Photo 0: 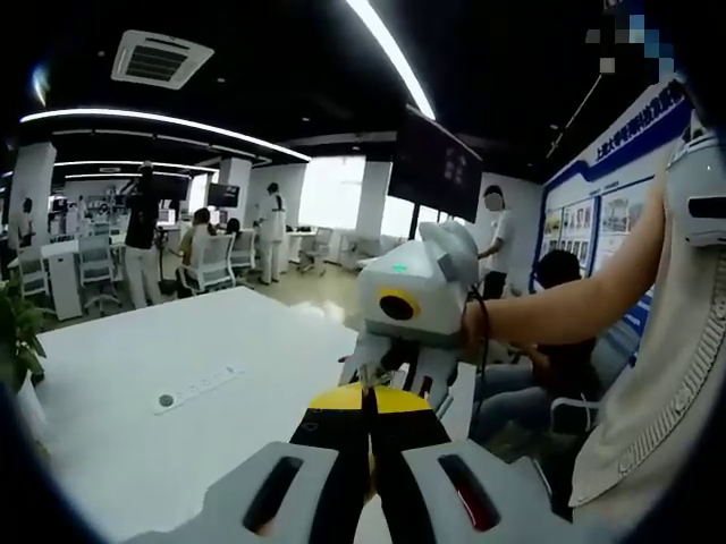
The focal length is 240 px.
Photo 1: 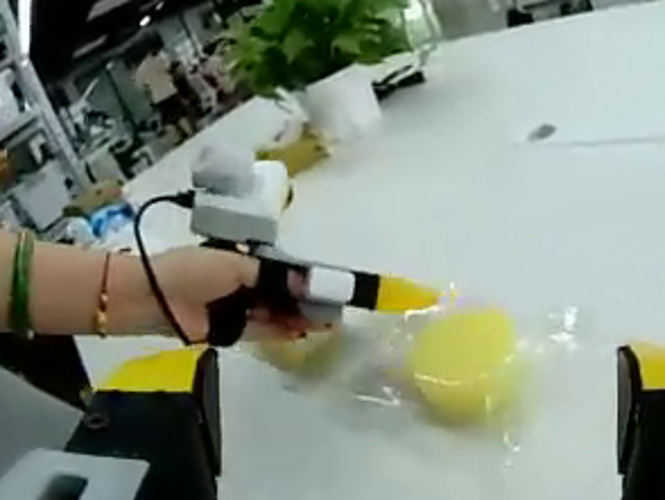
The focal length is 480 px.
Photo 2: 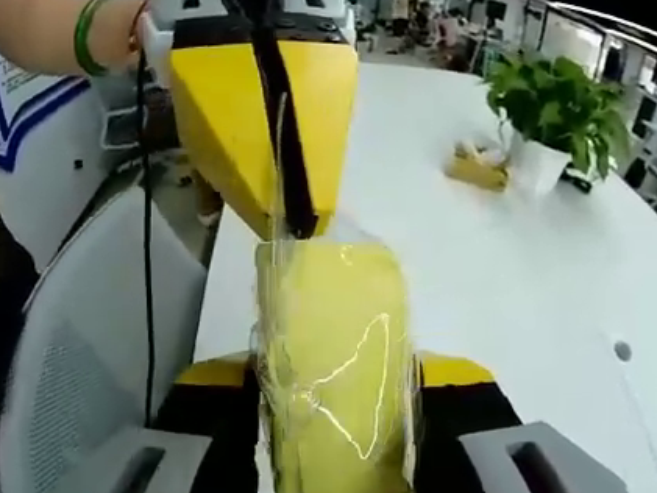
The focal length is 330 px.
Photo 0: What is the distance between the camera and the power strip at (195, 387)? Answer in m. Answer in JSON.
{"estimate_m": 0.43}
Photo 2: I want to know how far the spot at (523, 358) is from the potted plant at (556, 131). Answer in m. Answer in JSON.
{"estimate_m": 0.45}
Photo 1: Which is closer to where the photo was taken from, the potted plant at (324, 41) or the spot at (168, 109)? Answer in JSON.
{"estimate": "potted plant at (324, 41)"}
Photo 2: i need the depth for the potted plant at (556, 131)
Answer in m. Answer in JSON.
{"estimate_m": 0.51}
